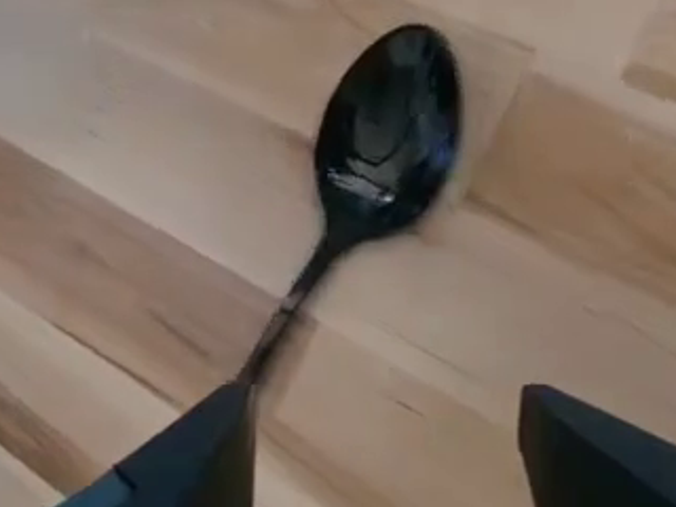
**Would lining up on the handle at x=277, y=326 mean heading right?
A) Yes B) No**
B

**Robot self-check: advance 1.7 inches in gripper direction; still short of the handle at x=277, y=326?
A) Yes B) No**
A

